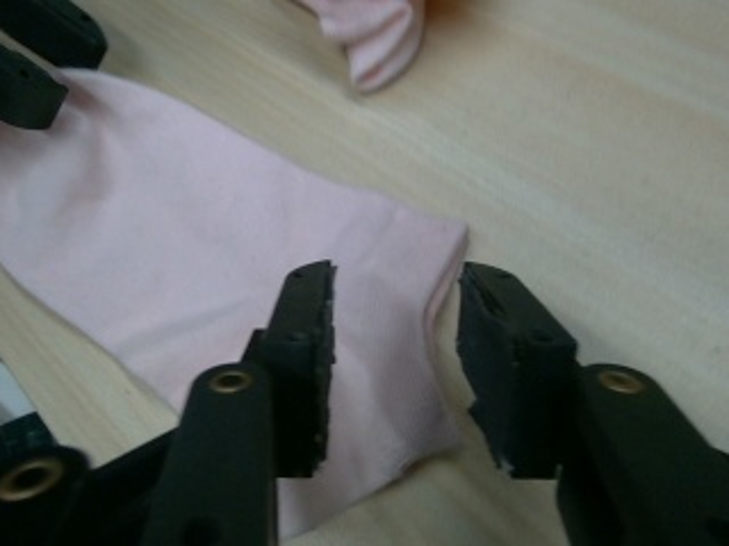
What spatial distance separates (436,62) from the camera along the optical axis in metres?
0.16

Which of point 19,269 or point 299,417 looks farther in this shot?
point 19,269

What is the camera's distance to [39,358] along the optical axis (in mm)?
155

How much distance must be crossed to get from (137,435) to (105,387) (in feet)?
0.07

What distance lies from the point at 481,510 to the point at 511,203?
80 millimetres

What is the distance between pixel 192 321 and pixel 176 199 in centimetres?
4.3

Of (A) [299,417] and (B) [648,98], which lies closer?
(A) [299,417]

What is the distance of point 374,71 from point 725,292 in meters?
0.12

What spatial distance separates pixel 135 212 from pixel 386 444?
11.1 cm

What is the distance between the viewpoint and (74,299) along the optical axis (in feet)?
0.52

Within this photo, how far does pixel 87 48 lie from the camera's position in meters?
0.17

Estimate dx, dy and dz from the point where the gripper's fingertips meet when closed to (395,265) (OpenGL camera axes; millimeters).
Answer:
(2, 9, -27)

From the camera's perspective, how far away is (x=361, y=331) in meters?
0.14

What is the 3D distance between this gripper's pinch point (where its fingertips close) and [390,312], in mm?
23

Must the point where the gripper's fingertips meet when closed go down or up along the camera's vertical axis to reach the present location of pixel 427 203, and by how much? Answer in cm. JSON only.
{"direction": "up", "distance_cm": 2.7}

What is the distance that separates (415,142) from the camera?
153 millimetres

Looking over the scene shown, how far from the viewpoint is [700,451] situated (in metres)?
0.06

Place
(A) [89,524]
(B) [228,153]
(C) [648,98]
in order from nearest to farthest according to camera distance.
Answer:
(A) [89,524] < (C) [648,98] < (B) [228,153]

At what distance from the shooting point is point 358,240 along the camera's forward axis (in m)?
0.14

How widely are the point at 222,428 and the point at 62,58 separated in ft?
0.59

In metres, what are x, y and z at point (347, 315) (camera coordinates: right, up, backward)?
(-0.005, -0.012, -0.138)

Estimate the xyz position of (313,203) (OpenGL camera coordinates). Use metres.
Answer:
(-0.016, 0.021, -0.152)

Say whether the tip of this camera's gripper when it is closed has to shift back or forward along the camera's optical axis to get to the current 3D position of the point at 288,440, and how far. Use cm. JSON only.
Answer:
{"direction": "back", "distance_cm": 3.9}

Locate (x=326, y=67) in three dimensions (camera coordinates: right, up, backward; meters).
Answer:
(-0.013, 0.071, -0.171)

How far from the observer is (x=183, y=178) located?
16.3cm

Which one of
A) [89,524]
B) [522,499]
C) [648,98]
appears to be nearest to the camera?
[89,524]

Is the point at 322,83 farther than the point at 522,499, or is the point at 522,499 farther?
the point at 322,83
